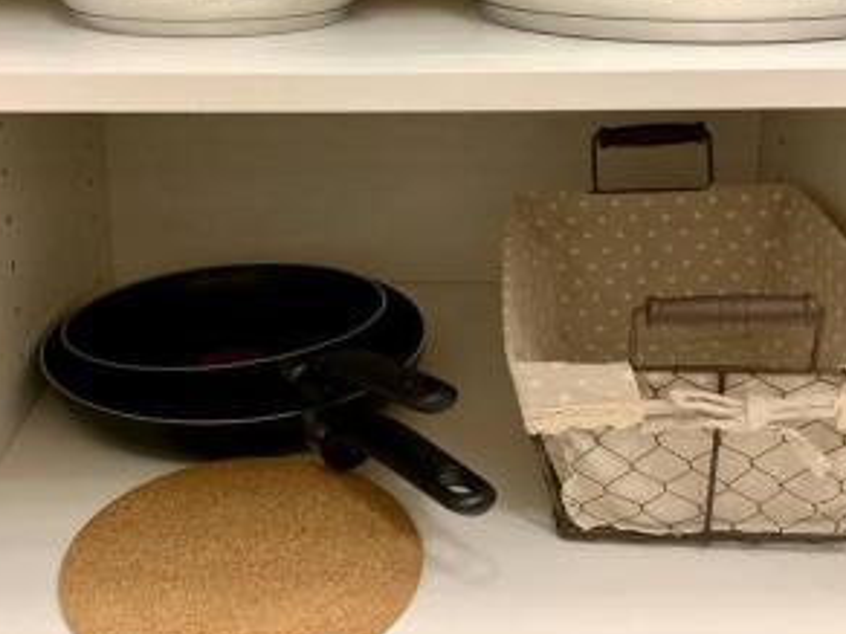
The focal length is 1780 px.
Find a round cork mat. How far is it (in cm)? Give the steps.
Position in the image: (239, 571)
Opposite edges: (59, 597), (418, 548)
Apparent size = √((418 − 59)² + (597 − 548)²) = 362 px
Physical size ≈ 19.7 cm
Depth = focal length × physical size / apparent size = 1780 × 19.7 / 362 = 96.9 cm
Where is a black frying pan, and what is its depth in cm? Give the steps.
Position in the image: (265, 372)
Opposite edges: (56, 331), (444, 406)
Apparent size = √((444 − 56)² + (406 − 331)²) = 395 px
Physical size ≈ 24.8 cm
Depth = focal length × physical size / apparent size = 1780 × 24.8 / 395 = 111.8 cm
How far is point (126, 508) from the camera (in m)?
1.03
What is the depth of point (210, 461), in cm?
108.9
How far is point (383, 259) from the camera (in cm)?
137.0
